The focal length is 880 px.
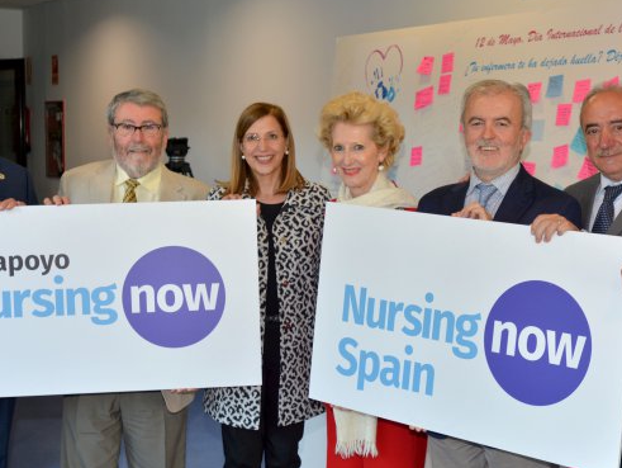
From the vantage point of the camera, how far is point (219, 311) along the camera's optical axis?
2.81 m

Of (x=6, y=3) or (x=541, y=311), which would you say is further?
(x=6, y=3)

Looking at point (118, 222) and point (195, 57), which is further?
point (195, 57)

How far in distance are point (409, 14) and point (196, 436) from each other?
291 cm

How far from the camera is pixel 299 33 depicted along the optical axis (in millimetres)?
6612

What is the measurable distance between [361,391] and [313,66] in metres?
4.19

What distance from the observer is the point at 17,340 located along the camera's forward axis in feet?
9.24

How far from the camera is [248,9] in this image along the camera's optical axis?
7203 mm

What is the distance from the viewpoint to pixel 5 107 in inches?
460

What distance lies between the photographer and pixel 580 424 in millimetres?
2256

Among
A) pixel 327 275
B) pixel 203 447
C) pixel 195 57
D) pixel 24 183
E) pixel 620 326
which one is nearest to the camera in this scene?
pixel 620 326

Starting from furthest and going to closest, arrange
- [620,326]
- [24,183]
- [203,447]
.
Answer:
[203,447] → [24,183] → [620,326]

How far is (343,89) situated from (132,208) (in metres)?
2.95

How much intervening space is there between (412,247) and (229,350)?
692mm

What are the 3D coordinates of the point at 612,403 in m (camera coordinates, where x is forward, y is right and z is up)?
(2.20, 0.77, -0.43)

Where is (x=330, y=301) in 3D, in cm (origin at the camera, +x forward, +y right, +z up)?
(272, 6, -21)

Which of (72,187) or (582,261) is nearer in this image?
(582,261)

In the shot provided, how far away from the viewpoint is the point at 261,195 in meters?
2.96

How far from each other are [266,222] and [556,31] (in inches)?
85.0

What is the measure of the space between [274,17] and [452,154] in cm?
267

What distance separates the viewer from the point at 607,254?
2.21 m

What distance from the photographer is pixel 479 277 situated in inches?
95.0

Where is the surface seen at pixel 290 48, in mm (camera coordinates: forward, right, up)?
(6725, -152, 1399)
